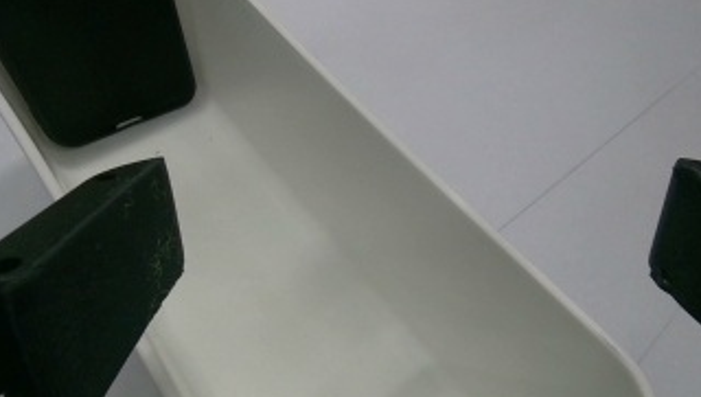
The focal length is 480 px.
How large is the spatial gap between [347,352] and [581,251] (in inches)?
5.52

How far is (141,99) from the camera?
0.860 feet

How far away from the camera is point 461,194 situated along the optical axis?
0.27m

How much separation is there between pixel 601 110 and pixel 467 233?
23.3 centimetres

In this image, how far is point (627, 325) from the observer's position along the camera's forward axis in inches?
8.90

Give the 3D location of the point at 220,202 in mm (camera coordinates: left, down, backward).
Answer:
(65, 2, -246)

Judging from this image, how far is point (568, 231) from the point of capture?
25.7 centimetres

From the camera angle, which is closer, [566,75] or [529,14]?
[566,75]

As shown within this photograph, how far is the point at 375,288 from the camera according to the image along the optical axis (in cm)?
21.7

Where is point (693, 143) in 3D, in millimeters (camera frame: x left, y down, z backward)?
(-235, -38, -309)

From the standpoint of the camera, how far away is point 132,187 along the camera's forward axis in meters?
0.08

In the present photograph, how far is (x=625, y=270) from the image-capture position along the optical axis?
0.803 feet

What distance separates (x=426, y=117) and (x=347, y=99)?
0.14 metres

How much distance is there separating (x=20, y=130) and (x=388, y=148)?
0.11m

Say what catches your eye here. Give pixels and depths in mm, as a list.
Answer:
- bin [382, 314]: 216 mm

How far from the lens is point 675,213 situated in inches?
3.08

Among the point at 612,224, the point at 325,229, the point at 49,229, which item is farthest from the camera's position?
the point at 612,224

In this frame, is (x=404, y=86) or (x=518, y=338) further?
(x=404, y=86)
